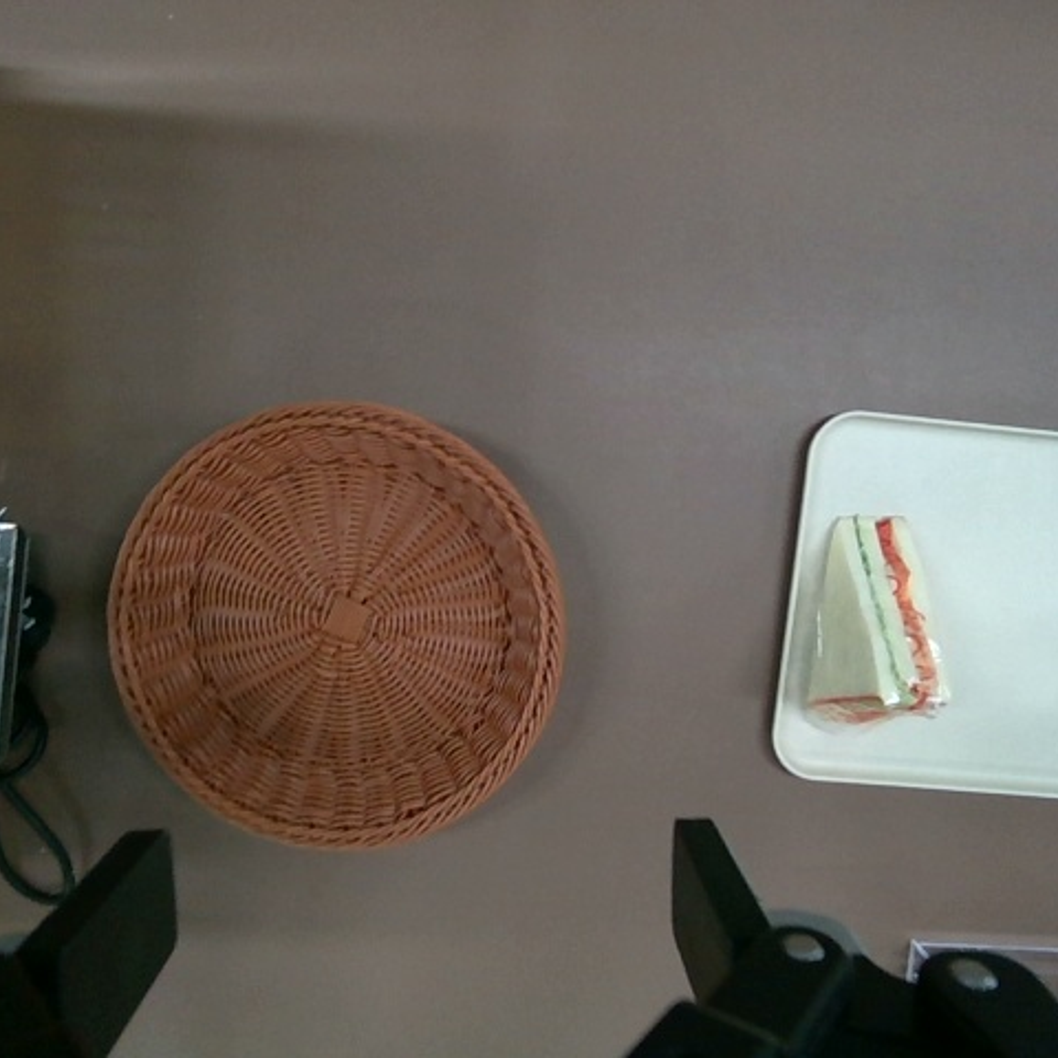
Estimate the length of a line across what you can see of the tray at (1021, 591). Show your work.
Actual span ≈ 26.8 cm
Edges: (1007, 793), (1034, 430)
Span in pixels = √((1034 − 1007)² + (793 − 430)²) = 364 px
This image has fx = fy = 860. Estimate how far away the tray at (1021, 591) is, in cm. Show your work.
Distance = focal length × actual span / span in pixels = 860 × 26.8 / 364 = 63.3 cm
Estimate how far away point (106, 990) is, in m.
0.12
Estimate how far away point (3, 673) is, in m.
0.52
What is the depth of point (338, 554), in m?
0.58
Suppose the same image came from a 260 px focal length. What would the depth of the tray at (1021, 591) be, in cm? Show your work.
Distance = focal length × actual span / span in pixels = 260 × 26.8 / 364 = 19.1 cm
